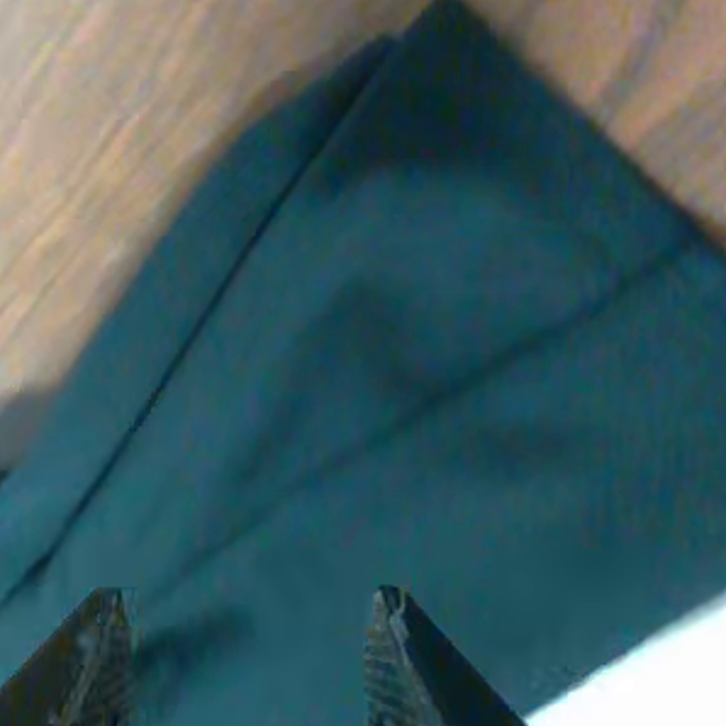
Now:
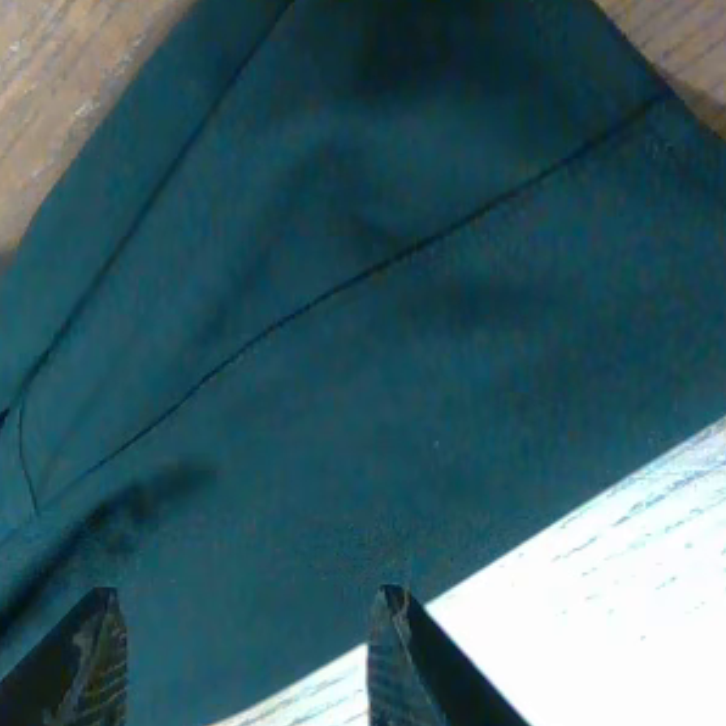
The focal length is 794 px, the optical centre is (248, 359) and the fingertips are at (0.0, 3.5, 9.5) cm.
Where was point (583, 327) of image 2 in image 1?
[628, 476]
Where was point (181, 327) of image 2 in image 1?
[220, 472]
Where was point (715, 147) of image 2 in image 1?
out of view
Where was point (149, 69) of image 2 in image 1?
[178, 219]
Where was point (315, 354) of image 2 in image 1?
[356, 503]
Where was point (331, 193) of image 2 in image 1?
[362, 337]
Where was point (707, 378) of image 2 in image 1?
out of view
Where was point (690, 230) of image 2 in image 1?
out of view
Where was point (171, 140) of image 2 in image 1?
[201, 288]
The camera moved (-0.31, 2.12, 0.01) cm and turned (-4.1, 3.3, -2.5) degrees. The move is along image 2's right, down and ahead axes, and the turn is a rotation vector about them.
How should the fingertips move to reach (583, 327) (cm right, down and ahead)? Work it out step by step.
Match in image 1: (628, 476)
Lens distortion: small
With the camera's turn undone = (628, 476) rotated by (4.1, -3.3, 2.5) degrees = (566, 431)
Shift in y = 431 - 327 = 104 px
Pixels from centre = 431 - 359 = 72 px
Depth = (focal length * move down - pixels from centre * move ahead) / shift = (794 * 2.12 - 72 * 0.01) / 104 = (1683.28 - 0.72) / 104 = 1682.56 / 104 = 16.2 cm
Right of the camera = (x - centre x) * depth / focal length = (583 - 248) * 16.2 / 794 = 6.8 cm
Down from the camera = (y - centre y) * depth / focal length = (327 - 359) * 16.2 / 794 = -0.7 cm
Offset = (right, down, depth) - fingertips = (6.8, -0.7, 16.2) - (0.0, 3.5, 9.5) = (6.8, -4.2, 6.7) cm
Between the fingers? no
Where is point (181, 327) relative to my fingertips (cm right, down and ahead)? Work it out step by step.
Match in image 1: (220, 472)
Lens distortion: small
With the camera's turn undone = (220, 472) rotated by (4.1, -3.3, 2.5) degrees = (171, 413)
Shift in y = 413 - 327 = 86 px
Pixels from centre = 413 - 359 = 54 px
Depth = (focal length * move down - pixels from centre * move ahead) / shift = (794 * 2.12 - 54 * 0.01) / 86 = (1683.28 - 0.54) / 86 = 1682.74 / 86 = 19.6 cm
Right of the camera = (x - centre x) * depth / focal length = (181 - 248) * 19.6 / 794 = -1.7 cm
Down from the camera = (y - centre y) * depth / focal length = (327 - 359) * 19.6 / 794 = -0.8 cm
Offset = (right, down, depth) - fingertips = (-1.7, -0.8, 19.6) - (0.0, 3.5, 9.5) = (-1.7, -4.3, 10.1) cm
Between the fingers? no
